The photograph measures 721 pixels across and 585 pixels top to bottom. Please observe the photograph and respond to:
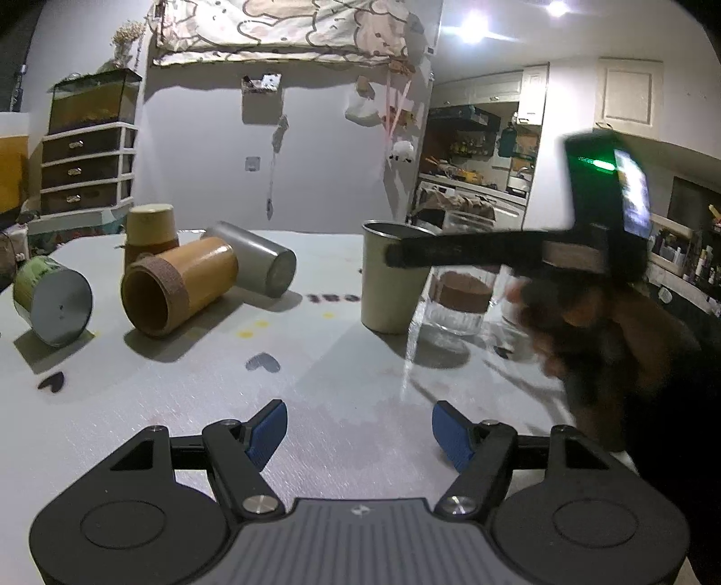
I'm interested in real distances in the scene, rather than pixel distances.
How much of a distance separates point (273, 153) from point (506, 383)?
1123mm

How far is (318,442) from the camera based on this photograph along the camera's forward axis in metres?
0.199

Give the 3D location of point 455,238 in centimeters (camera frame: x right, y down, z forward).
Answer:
(5.1, -4.8, 17.0)

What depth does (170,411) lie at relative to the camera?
0.194m

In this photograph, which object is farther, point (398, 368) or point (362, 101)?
point (362, 101)

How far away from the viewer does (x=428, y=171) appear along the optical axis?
3163 millimetres

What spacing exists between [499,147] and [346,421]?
3.180m

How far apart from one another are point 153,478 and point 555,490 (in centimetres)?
9.1

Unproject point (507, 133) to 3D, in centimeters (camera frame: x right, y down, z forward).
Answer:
(131.2, -173.4, 242.0)

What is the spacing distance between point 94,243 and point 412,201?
3.838 ft

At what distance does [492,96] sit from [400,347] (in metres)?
2.739

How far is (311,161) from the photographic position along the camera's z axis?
3.676 ft

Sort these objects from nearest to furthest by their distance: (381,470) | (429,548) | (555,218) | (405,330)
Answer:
(429,548) → (381,470) → (405,330) → (555,218)

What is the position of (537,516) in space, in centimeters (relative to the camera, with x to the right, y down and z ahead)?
(3.5, 3.7, 5.2)

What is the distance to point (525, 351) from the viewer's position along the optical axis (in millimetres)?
347

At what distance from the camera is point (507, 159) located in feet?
8.186

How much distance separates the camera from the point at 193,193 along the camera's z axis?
40.80 inches

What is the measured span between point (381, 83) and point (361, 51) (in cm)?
15.5

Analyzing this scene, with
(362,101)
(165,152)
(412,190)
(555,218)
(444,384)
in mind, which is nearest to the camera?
(444,384)

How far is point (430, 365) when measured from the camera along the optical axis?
29.7 cm

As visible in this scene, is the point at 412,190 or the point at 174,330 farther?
the point at 412,190

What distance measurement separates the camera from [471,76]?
2169 millimetres

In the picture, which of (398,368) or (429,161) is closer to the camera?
(398,368)
